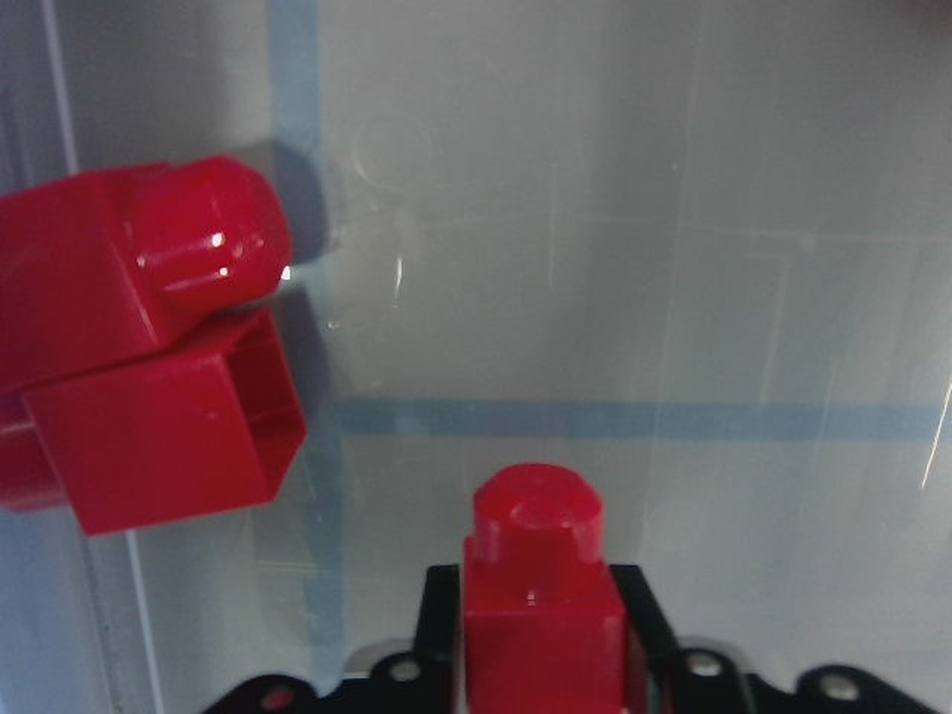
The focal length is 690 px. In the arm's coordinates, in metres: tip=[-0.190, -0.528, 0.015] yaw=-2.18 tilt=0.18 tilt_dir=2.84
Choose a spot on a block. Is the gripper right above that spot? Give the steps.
Block: pixel (534, 597)
Where the gripper would land: (533, 607)
Gap right in the image ≈ -0.002 m
Gap up in the image ≈ 0.017 m
Image right, in the arm's axes = (cos(yaw), sin(yaw)) = (cos(-2.18), sin(-2.18)) = (-0.572, -0.820)
Image up, in the arm's axes = (-sin(yaw), cos(yaw)) = (0.820, -0.572)
Move = gap right · image right + gap up · image up = -0.002 · (-0.572, -0.820) + 0.017 · (0.820, -0.572) = (0.015, -0.008) m
Goal = tip + move = (-0.190, -0.528) + (0.015, -0.008) = (-0.175, -0.536) m
Length of the move = √(0.015² + (-0.008)²) = 0.017 m
Lined up (within 0.02 m)? 0.017 < 0.02, so yes
